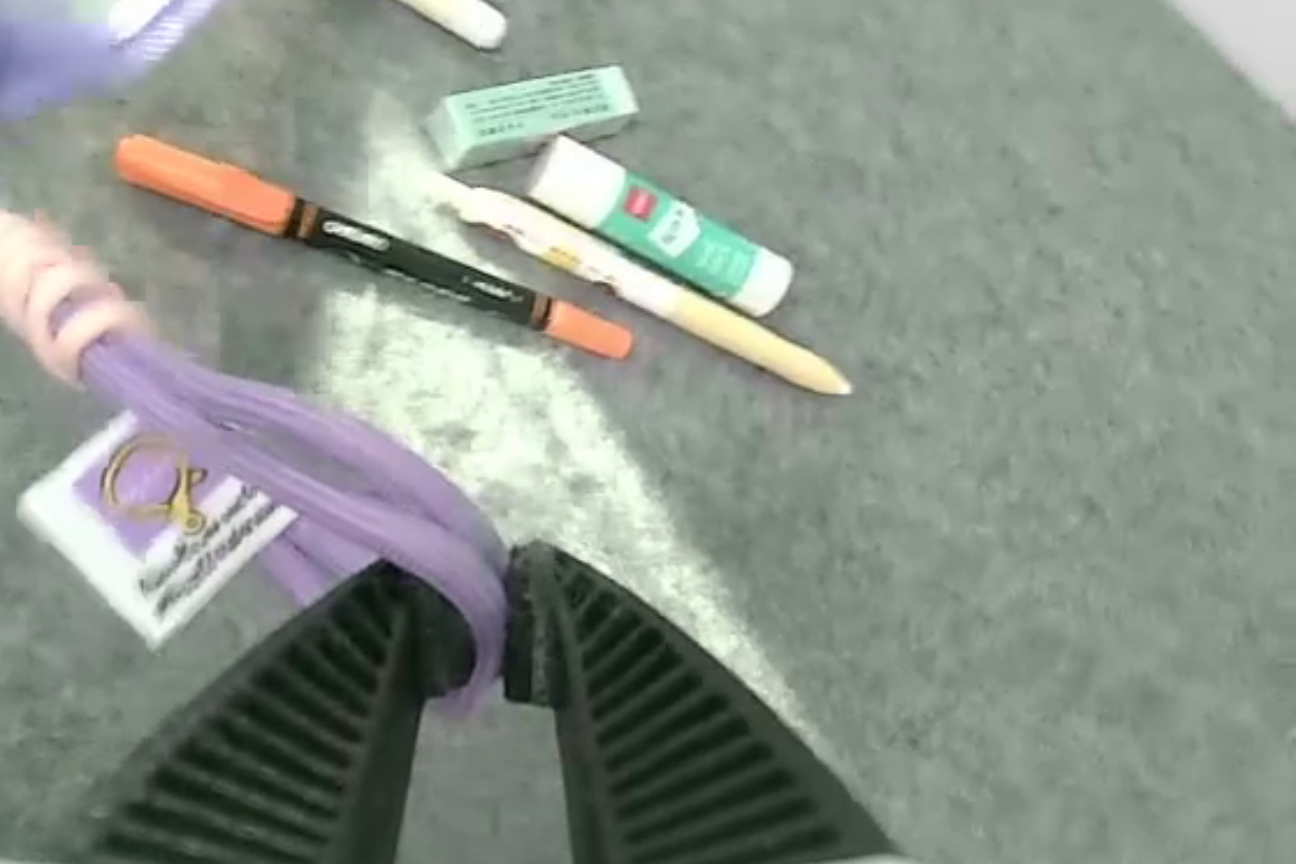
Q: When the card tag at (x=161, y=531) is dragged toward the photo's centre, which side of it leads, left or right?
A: Right
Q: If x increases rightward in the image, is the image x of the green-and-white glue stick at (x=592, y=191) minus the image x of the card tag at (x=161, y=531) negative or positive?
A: Positive
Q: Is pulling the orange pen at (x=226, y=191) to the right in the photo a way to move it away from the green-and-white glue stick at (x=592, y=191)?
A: No
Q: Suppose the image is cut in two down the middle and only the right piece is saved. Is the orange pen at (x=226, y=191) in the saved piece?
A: No
